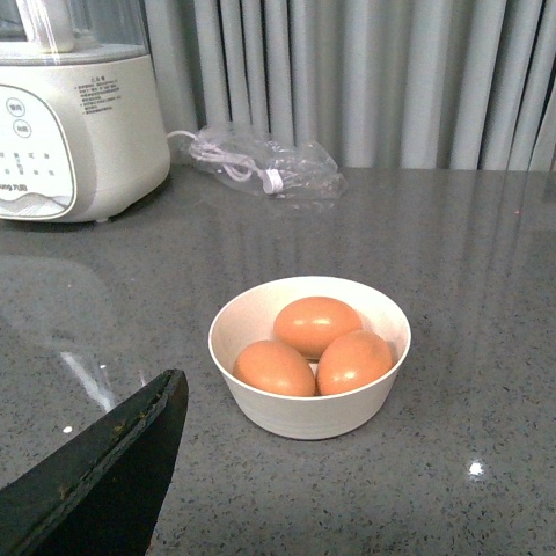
1. Given the gripper's current pointing direction, how far ahead of the fingertips is the topmost egg at x=316, y=326?
about 16.2cm
2. What's the sideways correction so the jaws line up with the topmost egg at x=316, y=326?
1.7cm to the left
